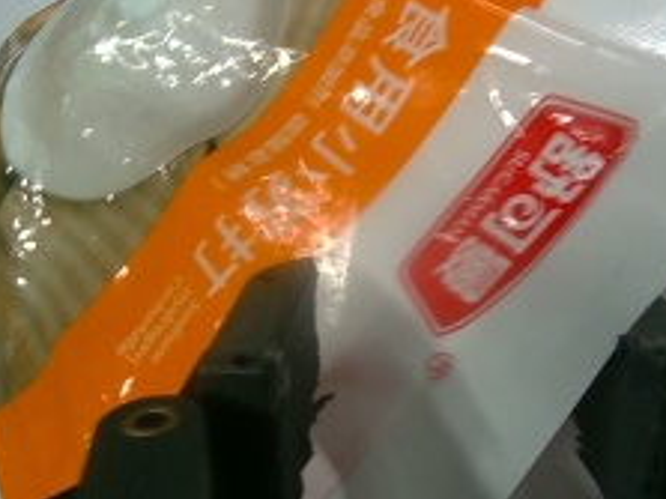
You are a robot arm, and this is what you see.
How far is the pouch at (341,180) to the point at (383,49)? 30 millimetres.
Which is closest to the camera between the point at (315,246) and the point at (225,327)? The point at (225,327).
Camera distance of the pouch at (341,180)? 136 millimetres.
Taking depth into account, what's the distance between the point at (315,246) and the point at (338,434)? 41 millimetres.
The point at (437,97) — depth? 132 millimetres.
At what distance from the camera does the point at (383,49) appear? 141 millimetres.
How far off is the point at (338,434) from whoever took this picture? 107 millimetres.
